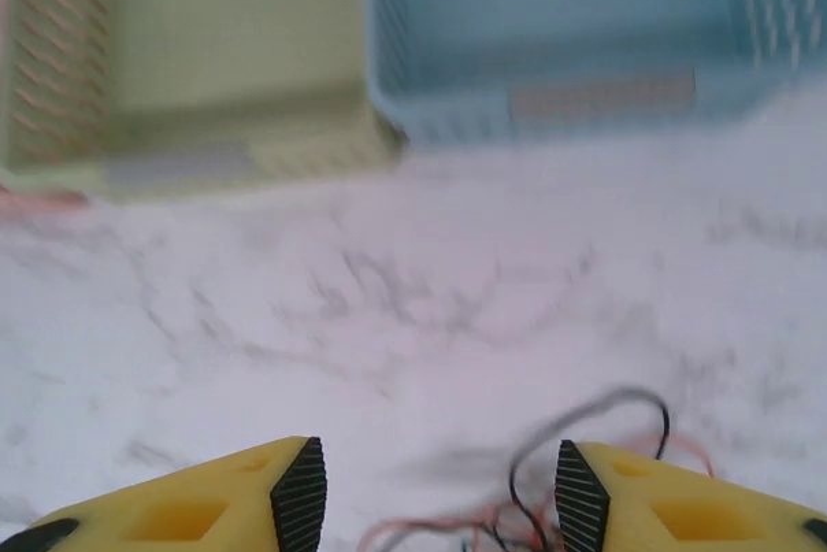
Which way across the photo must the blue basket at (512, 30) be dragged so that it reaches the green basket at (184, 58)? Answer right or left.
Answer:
left
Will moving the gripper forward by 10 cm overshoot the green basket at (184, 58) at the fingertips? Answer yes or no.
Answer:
No
